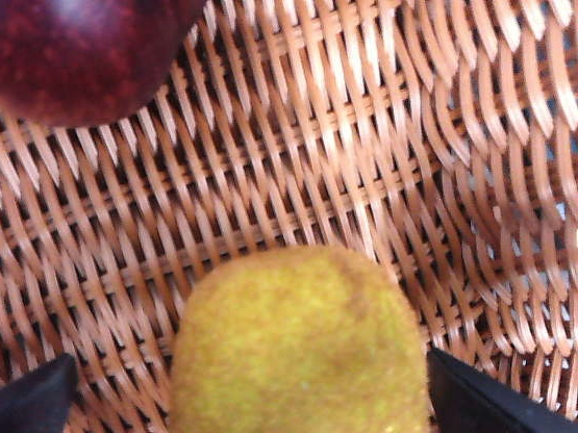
<question>To widen the gripper's gap from the purple fruit located at column 56, row 53, is a move to the left or to the right needed?</question>
<answer>right</answer>
<question>Please determine whether the wicker basket located at column 277, row 155 exceeds 10 cm in straight-line distance from the gripper's fingertips.</question>
<answer>No</answer>
<question>I'm trying to figure out the layout here. Is the purple fruit located at column 56, row 53 on the left or the right of the golden oval fruit in the photo?</question>
<answer>left</answer>
<question>Relative to the camera, is the wicker basket located at column 277, row 155 closer or farther than the golden oval fruit?</question>
<answer>farther</answer>
